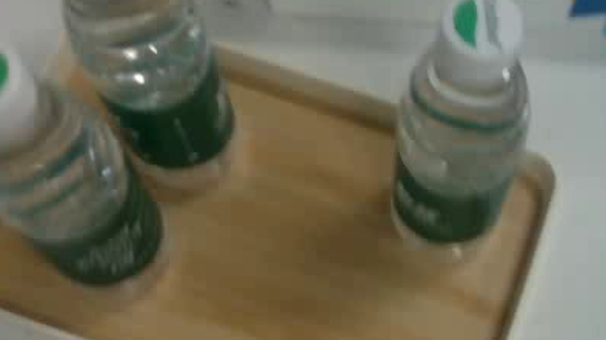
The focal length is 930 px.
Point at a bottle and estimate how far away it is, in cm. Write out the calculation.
Position in the image: (142, 46)
Endpoints: (89, 73), (203, 32)
Size in the image = sqrt((203 - 89)^2 + (73 - 32)^2) = 121 px
Physical size ≈ 5.3 cm
Distance from the camera = focal length * physical size / size in the image = 930 * 5.3 / 121 = 40.7 cm
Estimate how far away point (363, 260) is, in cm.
51.8
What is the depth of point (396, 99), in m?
0.547
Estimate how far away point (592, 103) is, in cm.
55.1
